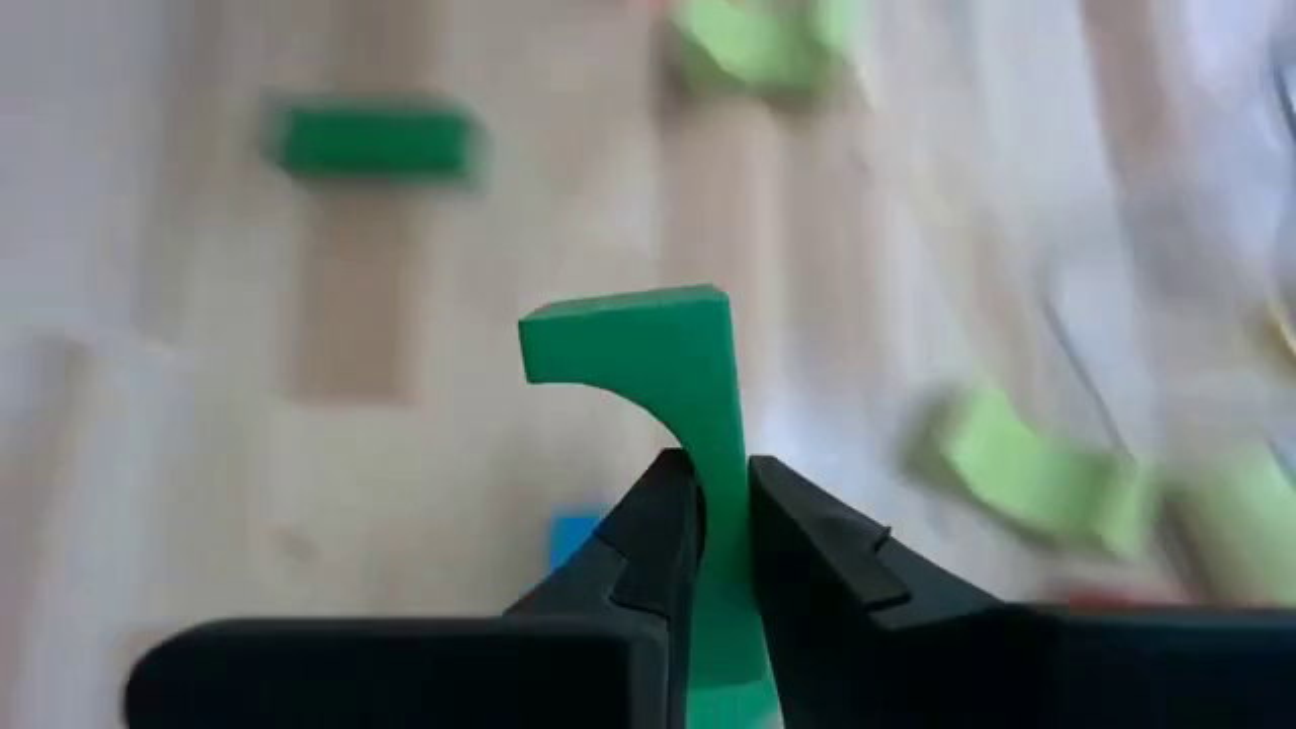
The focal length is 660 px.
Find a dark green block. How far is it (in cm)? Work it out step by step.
Position in the image: (345, 138)
Endpoints: (270, 140), (478, 140)
Apparent span = 478 − 270 = 208 px
True span ≈ 7.7 cm
Depth = focal length × true span ÷ apparent span = 660 × 7.7 ÷ 208 = 24.4 cm
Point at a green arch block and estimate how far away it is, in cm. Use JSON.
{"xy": [640, 345], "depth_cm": 9.2}
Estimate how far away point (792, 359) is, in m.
0.233
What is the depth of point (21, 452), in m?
0.225
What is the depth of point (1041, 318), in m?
0.236
